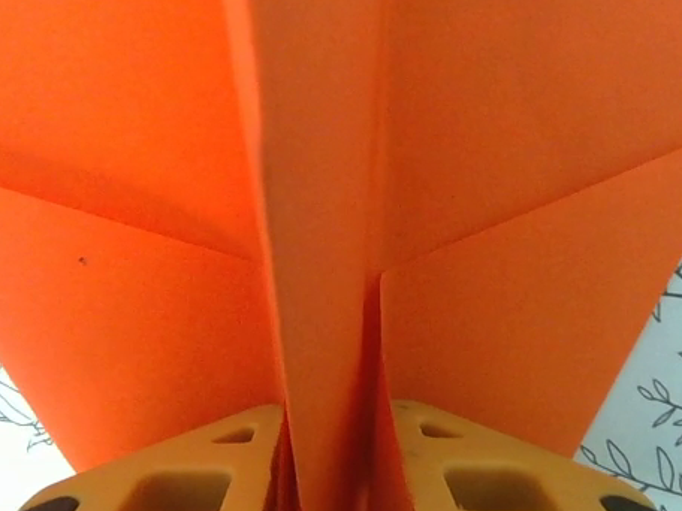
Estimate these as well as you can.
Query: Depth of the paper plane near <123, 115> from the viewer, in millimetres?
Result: Approx. 74 millimetres
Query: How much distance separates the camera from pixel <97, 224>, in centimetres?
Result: Approx. 7.5 centimetres
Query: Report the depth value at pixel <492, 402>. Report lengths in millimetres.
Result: Approx. 83 millimetres
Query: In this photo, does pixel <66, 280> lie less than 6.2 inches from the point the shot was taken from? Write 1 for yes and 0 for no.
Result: 1
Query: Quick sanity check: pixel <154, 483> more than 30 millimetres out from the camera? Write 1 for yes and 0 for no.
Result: 1
